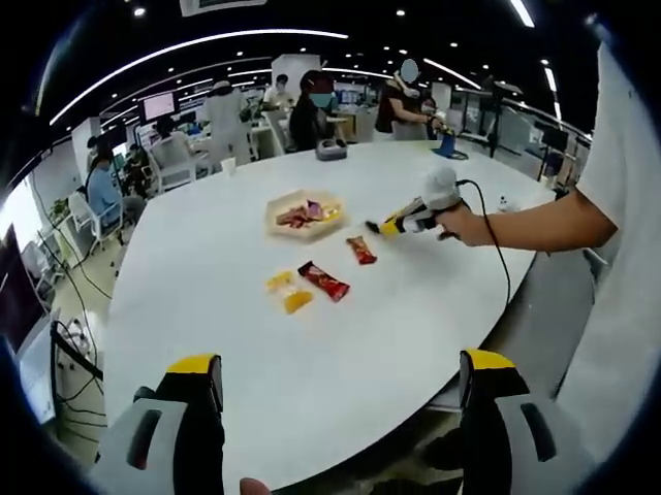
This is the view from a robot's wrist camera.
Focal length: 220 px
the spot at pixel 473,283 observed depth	37.5 cm
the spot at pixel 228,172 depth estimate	85.2 cm
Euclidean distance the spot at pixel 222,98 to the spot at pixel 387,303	240.7 cm
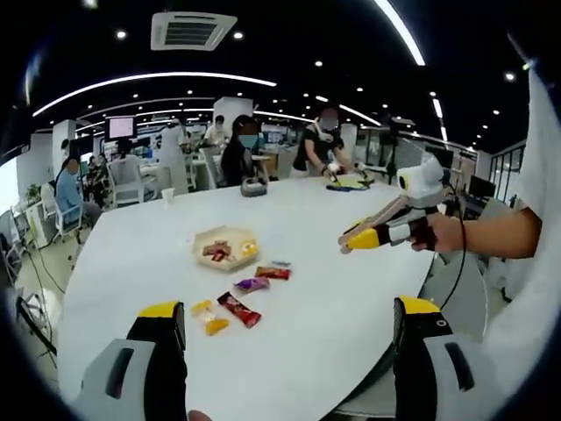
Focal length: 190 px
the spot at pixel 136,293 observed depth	30.8 cm
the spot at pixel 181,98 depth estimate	408.2 cm
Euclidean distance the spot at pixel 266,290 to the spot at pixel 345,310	18.3 cm
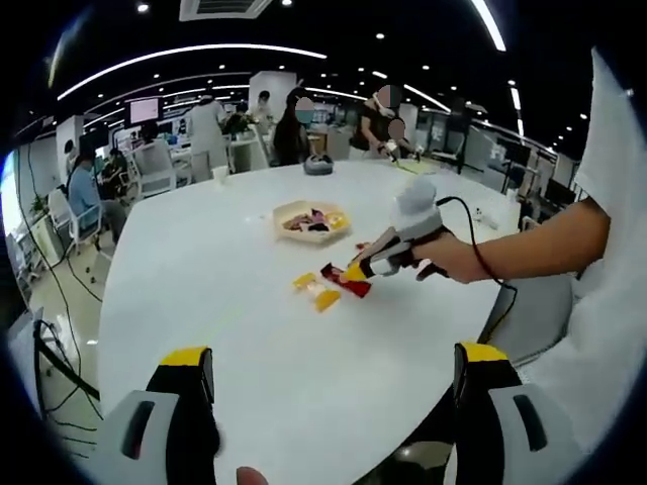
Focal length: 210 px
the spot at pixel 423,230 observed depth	26.6 cm
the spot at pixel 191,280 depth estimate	36.2 cm
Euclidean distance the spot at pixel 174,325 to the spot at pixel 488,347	39.8 cm
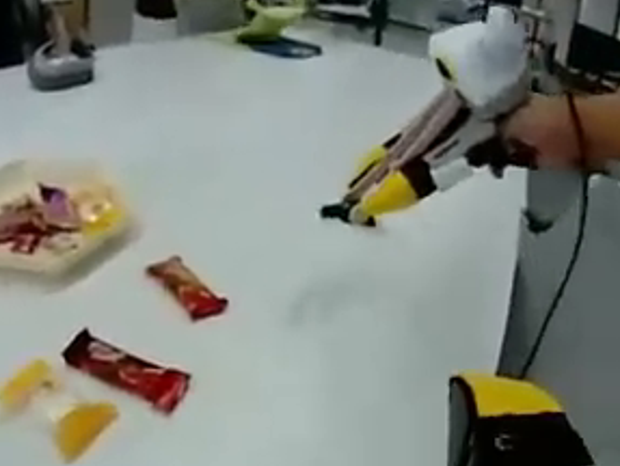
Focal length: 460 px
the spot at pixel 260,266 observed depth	47.2 cm
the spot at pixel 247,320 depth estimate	40.2 cm
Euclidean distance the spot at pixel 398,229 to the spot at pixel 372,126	39.5 cm
